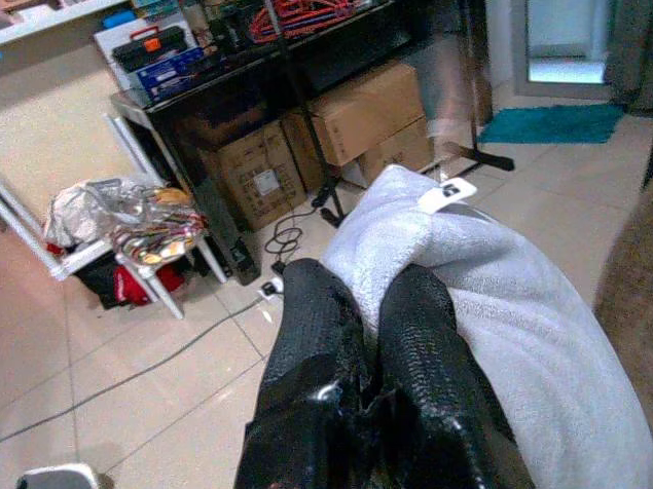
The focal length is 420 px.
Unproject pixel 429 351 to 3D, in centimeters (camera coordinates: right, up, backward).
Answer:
(1.5, -1.6, -6.2)

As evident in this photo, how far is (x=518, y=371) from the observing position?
9.0cm

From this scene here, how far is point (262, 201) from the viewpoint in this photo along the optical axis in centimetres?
171.1

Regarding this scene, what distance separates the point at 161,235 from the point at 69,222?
48.4cm

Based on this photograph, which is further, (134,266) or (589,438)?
(134,266)

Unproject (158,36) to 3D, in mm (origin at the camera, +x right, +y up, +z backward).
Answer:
(-591, 736, -1459)

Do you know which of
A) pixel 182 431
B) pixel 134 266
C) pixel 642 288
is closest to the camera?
pixel 642 288

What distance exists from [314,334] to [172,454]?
117.6cm

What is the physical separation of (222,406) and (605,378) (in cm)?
113.3

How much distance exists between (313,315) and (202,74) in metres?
1.35

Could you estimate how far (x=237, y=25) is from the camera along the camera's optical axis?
4.531 feet

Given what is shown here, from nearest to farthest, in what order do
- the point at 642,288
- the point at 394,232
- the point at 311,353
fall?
the point at 311,353 < the point at 394,232 < the point at 642,288

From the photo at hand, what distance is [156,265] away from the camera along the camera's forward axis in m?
1.34

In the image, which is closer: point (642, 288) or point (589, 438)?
point (589, 438)

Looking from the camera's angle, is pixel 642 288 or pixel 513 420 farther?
pixel 642 288

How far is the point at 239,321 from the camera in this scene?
1.35 meters

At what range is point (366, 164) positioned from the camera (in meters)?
1.60

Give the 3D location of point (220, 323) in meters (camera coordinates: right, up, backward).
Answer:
(-0.345, -0.258, -1.367)

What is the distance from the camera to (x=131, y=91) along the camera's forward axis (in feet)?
4.87

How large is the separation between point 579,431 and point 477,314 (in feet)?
0.10

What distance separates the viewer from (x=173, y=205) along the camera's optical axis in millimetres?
1327

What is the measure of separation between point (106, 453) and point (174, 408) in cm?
20.1

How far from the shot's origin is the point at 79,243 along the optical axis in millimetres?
1567
